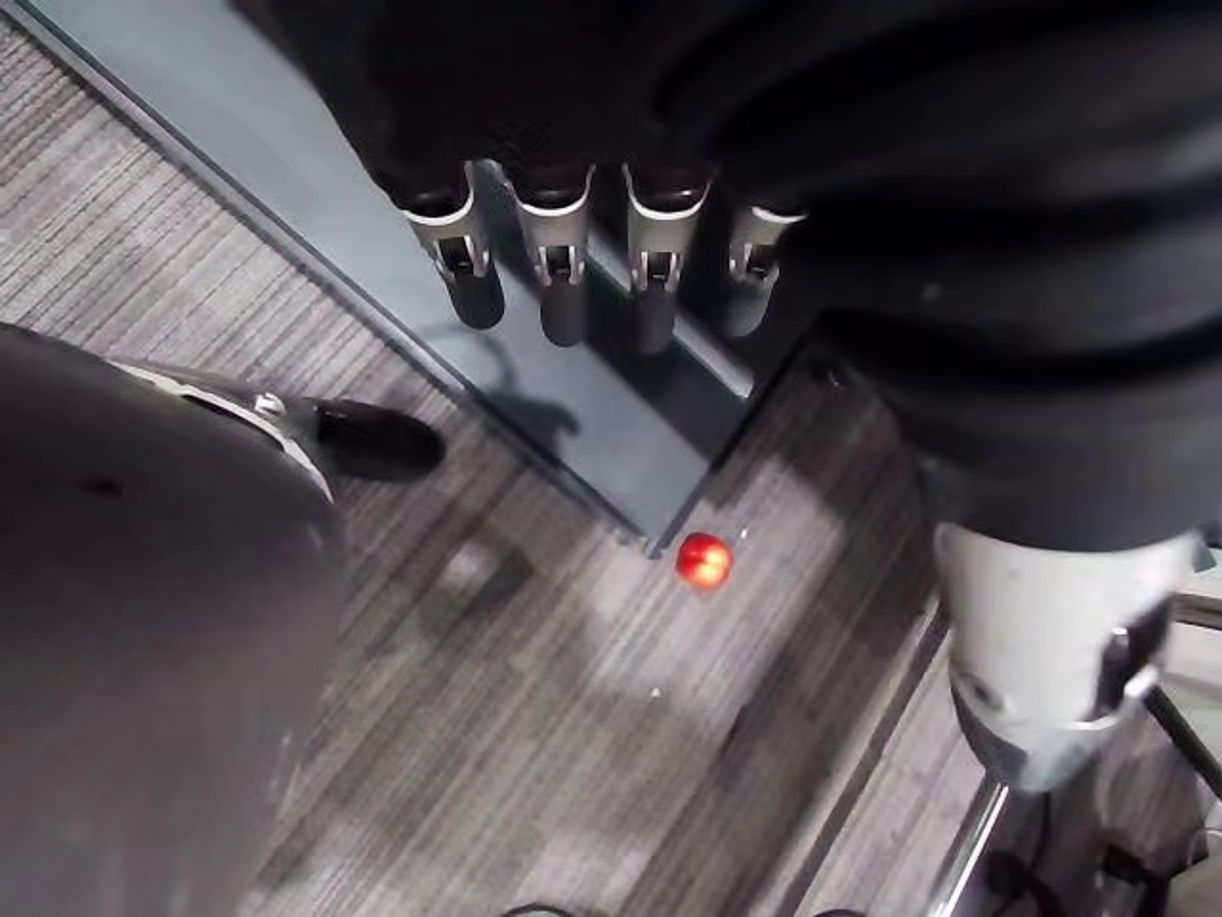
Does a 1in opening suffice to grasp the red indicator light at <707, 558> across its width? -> no
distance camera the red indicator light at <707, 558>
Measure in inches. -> 24.2
